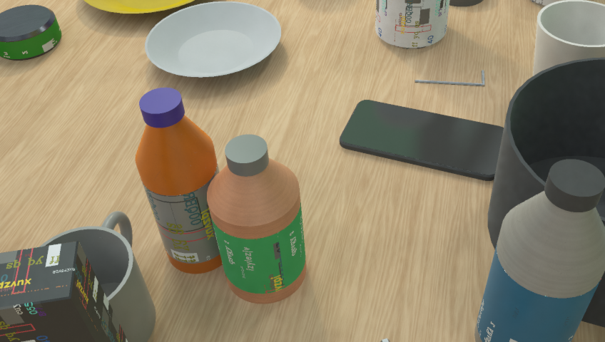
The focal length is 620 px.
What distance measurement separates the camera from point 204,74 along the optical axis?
28.81 inches

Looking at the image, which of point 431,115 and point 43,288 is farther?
point 431,115

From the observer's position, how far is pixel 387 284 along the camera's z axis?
1.703ft

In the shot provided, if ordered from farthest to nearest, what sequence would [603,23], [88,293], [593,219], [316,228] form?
[603,23], [316,228], [593,219], [88,293]

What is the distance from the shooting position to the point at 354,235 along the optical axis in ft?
1.83

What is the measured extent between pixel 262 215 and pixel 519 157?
19.1cm

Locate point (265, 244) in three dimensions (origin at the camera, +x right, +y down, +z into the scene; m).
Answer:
(-0.028, 0.054, 0.458)

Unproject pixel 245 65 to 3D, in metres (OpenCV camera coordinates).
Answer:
(-0.068, -0.126, 0.739)

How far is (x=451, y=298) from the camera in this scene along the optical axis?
50.6cm

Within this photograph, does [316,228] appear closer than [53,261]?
No

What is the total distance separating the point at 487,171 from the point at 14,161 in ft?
1.59

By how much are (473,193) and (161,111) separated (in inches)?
12.08

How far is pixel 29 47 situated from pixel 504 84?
575 millimetres

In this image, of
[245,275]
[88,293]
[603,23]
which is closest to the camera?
[88,293]

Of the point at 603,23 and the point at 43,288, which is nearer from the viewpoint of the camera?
the point at 43,288

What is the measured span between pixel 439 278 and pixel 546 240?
165 mm

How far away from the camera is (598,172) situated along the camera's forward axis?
35.4 centimetres

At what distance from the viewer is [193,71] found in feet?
2.44

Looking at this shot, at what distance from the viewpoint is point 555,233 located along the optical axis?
36.1cm

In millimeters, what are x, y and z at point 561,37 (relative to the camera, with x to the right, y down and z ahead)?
(273, -141, 658)

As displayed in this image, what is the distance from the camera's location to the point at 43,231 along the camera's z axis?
583mm

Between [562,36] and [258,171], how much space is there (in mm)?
403

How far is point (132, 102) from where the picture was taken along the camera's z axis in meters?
0.71
